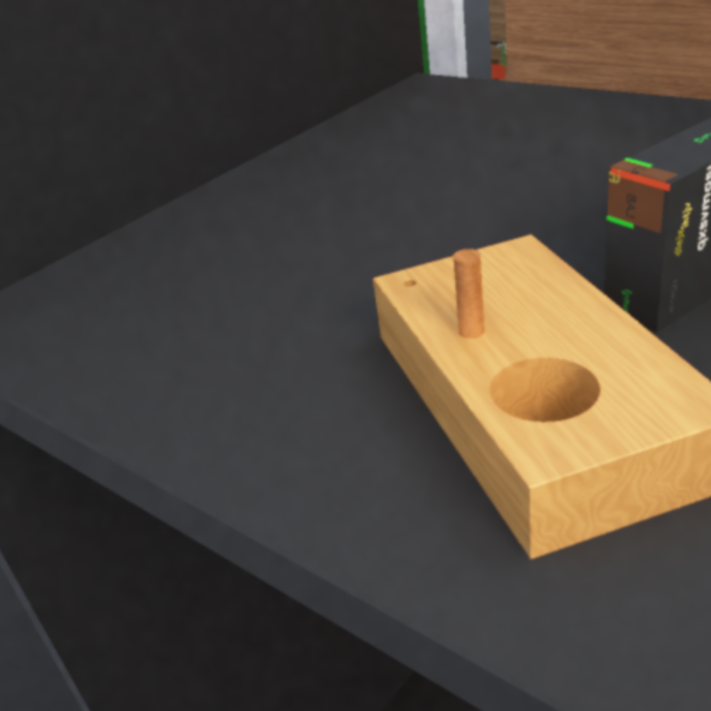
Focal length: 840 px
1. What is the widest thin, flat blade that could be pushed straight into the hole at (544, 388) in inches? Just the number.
1.7
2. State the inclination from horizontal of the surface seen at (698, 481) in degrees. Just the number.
90
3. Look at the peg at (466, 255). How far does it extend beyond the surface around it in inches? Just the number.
1.5
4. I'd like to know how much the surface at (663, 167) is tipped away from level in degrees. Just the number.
0
